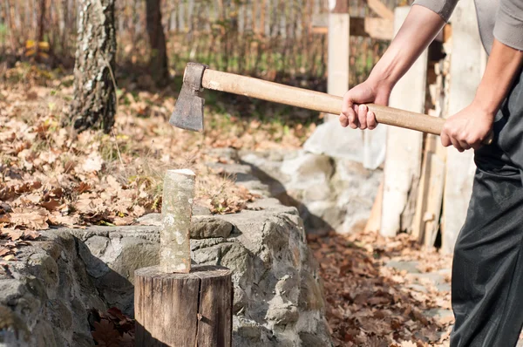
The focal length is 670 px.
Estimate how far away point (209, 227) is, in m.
3.598
